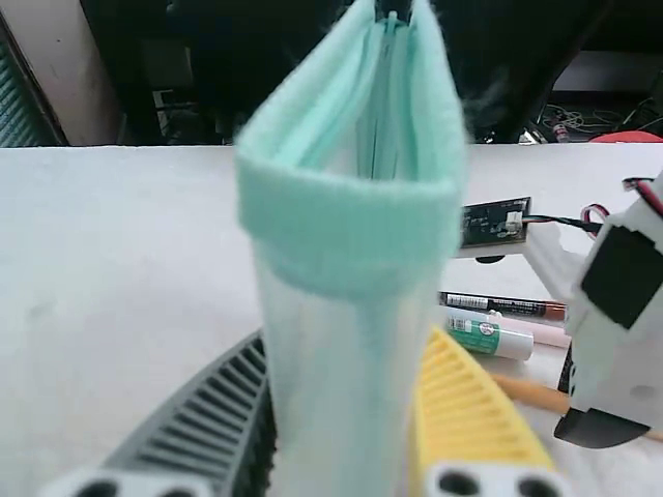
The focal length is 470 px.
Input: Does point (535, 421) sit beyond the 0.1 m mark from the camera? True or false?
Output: true
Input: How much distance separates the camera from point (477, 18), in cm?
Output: Depth: 51.2 cm.
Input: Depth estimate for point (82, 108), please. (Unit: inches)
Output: Around 45.6 in.
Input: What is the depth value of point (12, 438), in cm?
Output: Its depth is about 24.8 cm.
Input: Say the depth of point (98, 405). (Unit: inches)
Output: That's 10.4 in.
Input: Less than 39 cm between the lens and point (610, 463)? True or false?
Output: true
